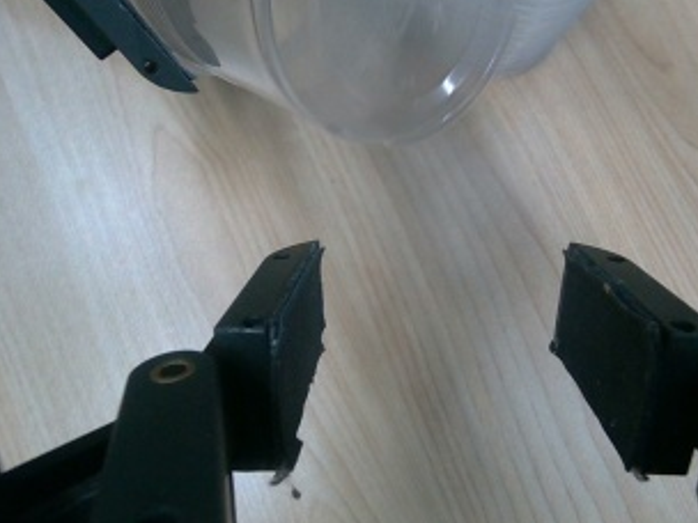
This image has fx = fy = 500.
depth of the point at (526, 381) 7.8 inches
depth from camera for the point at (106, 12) 4.6 inches
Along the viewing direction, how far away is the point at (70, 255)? 7.8 inches
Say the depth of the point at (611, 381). 3.2 inches
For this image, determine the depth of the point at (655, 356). 2.7 inches
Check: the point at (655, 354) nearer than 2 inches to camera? nope
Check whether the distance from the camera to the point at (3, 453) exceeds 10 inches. nope
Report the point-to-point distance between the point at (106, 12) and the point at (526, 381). 7.3 inches
